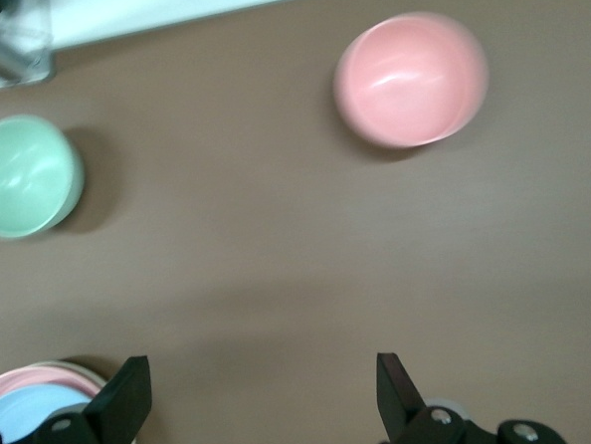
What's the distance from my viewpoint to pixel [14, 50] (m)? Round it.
It's roughly 0.46 metres from the lens.
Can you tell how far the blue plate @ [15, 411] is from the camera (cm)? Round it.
Around 42 centimetres.
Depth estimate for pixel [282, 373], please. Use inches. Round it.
Close to 17 inches.
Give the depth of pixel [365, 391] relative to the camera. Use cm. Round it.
Maybe 41 centimetres.
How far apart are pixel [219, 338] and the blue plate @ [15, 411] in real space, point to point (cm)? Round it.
approx 24 centimetres
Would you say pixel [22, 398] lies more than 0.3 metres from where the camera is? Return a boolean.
true
